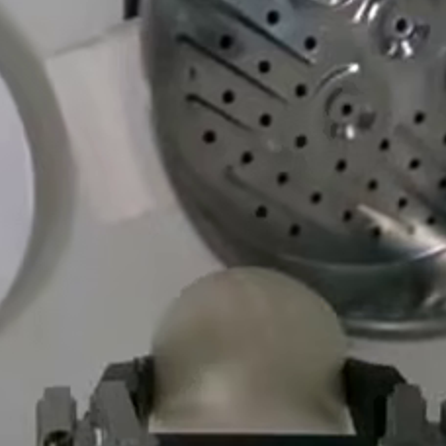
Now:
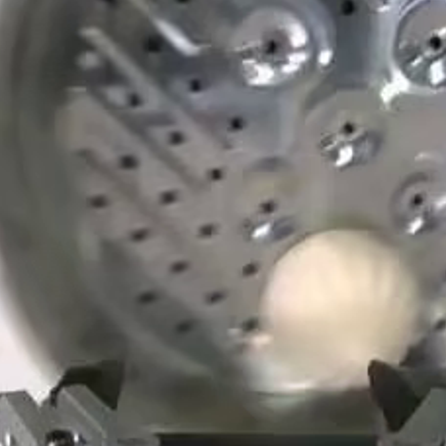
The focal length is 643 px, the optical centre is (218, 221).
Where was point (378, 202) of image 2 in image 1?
[434, 83]
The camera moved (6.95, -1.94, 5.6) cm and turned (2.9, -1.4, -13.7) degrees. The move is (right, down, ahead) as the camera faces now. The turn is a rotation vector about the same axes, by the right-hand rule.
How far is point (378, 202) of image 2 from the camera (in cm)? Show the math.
In image 1: (434, 83)
Lens distortion: small
Without the rotation = (434, 83) rotated by (-2.9, 1.4, 13.7) degrees = (473, 172)
Parallax in x = 473 - 378 = 95 px
Pixels from centre = 473 - 218 = 255 px
Depth = (focal length × move right - pixels from centre × move ahead) / parallax = (643 × 6.95 - 255 × 5.6) / 95 = (4468.85 - 1428) / 95 = 3040.85 / 95 = 32.0 cm
